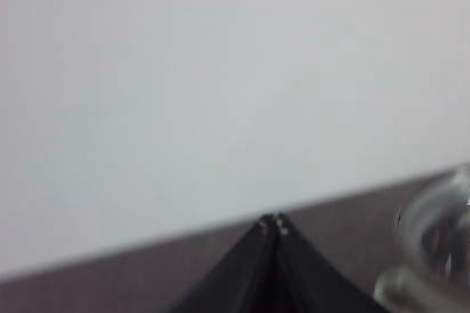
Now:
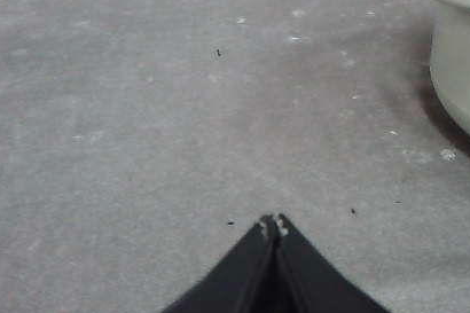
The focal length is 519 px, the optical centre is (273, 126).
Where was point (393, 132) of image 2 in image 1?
out of view
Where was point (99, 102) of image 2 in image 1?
out of view
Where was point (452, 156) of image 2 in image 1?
out of view
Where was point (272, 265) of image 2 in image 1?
on the gripper
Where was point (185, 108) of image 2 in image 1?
out of view
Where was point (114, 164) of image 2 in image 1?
out of view
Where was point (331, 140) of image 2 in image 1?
out of view
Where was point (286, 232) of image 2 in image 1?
on the gripper
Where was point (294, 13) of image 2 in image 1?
hidden
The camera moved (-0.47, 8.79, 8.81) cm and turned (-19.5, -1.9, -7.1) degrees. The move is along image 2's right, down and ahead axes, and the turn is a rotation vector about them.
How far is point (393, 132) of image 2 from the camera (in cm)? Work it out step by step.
In image 1: out of view, so can't triangulate
Depth by eye ≈ 38.0 cm
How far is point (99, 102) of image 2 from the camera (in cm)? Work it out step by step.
In image 1: out of view, so can't triangulate
Depth by eye ≈ 45.6 cm
